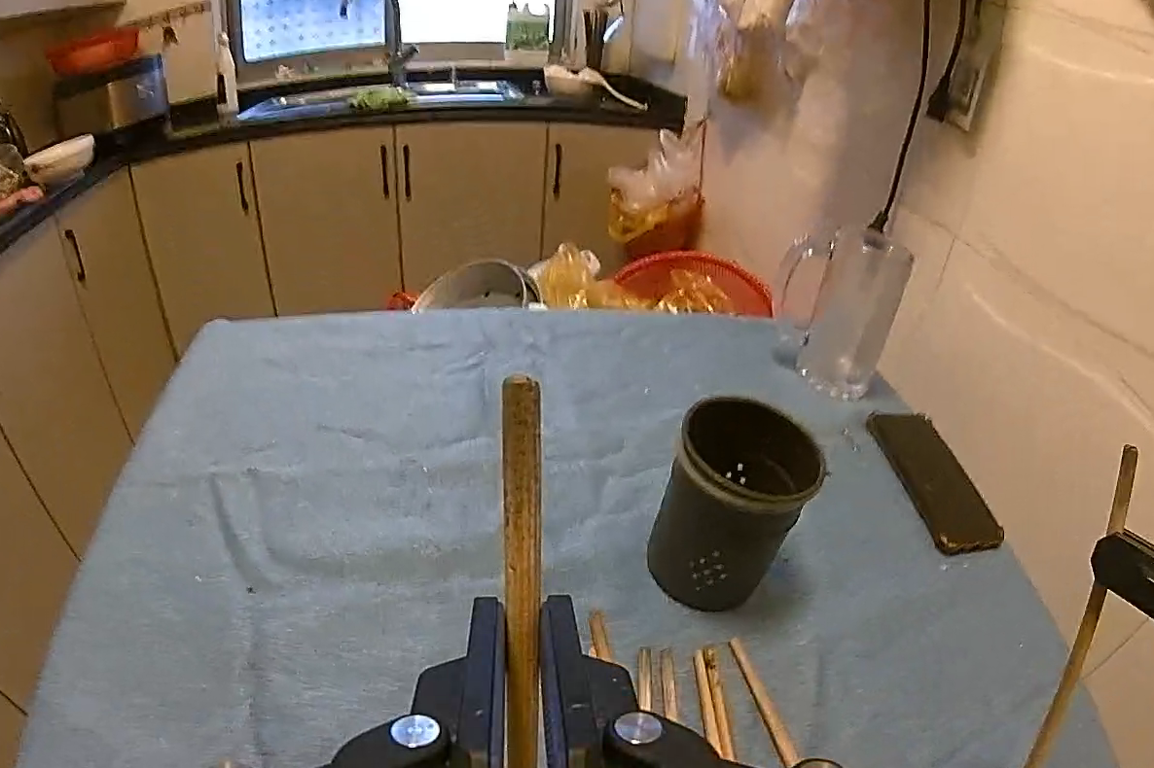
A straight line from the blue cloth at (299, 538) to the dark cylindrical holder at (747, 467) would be 27.5 cm long.
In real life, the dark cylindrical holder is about 12.2 cm long.
